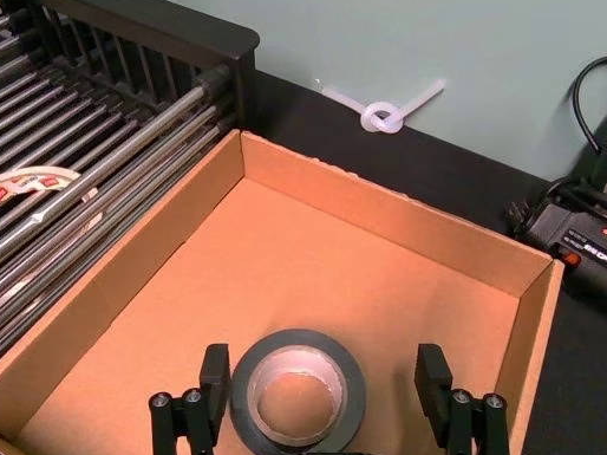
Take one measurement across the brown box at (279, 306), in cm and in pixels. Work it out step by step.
Actual size: about 24.2 cm
Edge pixels: (36, 324), (557, 286)
Size in pixels = sqrt((557 - 36)^2 + (324 - 286)^2) = 522 px
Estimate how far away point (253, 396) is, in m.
0.212
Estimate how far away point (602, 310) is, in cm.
26.0
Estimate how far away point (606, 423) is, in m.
0.221
